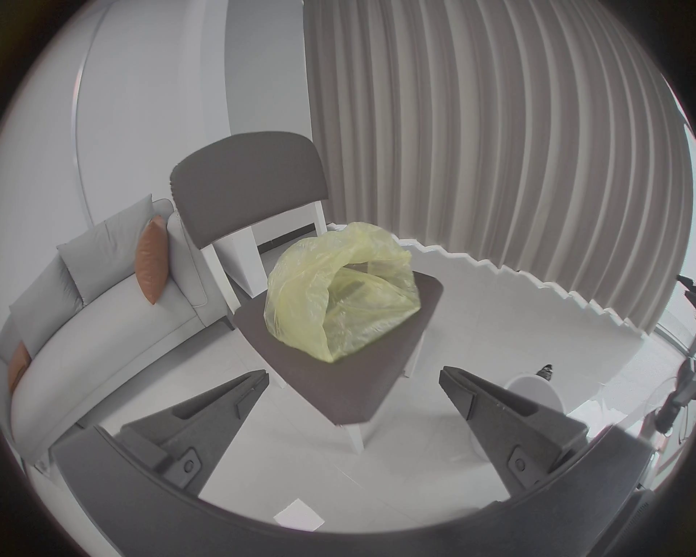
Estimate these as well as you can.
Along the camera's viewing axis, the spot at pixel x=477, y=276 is 116.0 cm out.
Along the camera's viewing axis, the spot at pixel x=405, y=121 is 111.9 cm out.
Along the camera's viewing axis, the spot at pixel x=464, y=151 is 98.1 cm out.
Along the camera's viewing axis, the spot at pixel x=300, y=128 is 154.1 cm out.
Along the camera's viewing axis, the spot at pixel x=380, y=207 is 163.5 cm out.
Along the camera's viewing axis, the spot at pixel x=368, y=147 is 141.8 cm out.
